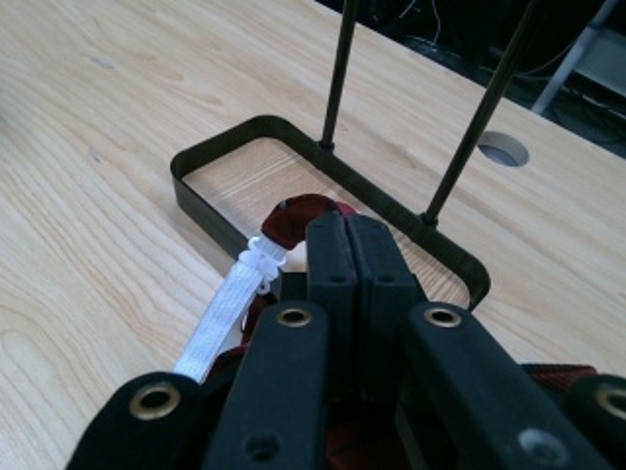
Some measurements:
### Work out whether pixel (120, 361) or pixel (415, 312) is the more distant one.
pixel (120, 361)

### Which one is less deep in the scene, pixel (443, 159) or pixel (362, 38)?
pixel (443, 159)

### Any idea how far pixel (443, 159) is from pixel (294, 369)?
33.5 cm

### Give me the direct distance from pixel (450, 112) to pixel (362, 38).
14.8 cm

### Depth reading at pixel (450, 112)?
41.2 cm

